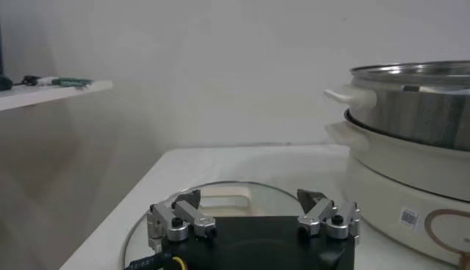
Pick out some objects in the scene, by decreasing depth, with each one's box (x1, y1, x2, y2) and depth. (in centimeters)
- white electric cooker: [325, 61, 470, 269]; 27.1 cm
- stainless steel steamer pot: [325, 61, 470, 151]; 24.8 cm

